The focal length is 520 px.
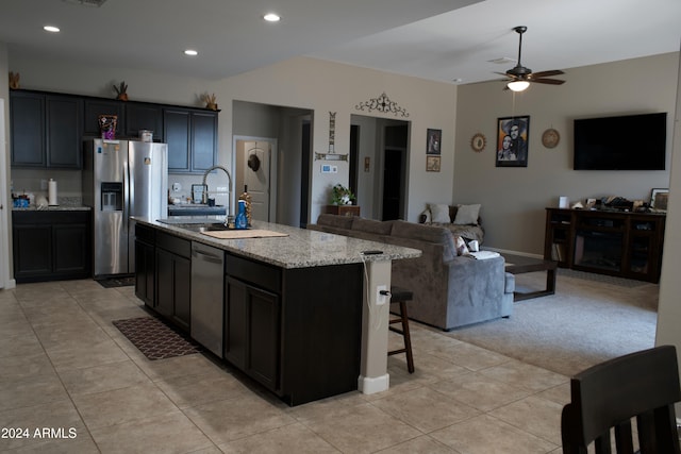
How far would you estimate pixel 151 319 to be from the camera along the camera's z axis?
183 inches

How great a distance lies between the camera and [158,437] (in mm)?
2580

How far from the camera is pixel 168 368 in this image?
352 cm

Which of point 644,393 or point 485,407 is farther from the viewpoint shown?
point 485,407

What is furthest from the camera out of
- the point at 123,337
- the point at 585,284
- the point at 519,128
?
the point at 519,128

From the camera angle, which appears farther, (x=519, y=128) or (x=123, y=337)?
(x=519, y=128)

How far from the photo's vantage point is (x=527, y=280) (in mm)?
7078

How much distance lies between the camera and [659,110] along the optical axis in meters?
7.47

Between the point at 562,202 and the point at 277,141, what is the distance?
518 cm

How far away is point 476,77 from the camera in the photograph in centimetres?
950

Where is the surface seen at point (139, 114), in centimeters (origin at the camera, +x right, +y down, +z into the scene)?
(-257, -144, 662)

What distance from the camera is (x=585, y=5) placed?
218 inches

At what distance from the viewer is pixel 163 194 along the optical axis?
21.4 feet

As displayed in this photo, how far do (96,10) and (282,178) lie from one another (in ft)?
19.1

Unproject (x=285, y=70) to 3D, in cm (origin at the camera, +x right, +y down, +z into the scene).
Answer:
(-86, -246, 816)

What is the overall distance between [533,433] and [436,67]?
23.6 ft

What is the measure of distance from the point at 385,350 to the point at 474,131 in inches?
303

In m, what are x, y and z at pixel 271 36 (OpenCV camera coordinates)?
(-0.66, -1.83, 4.98)

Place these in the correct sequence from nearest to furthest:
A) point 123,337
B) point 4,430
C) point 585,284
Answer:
point 4,430 < point 123,337 < point 585,284

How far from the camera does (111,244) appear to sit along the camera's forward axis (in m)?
6.21

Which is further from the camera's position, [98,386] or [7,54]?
[7,54]

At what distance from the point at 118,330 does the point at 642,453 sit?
13.2 ft

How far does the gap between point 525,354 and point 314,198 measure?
17.1ft
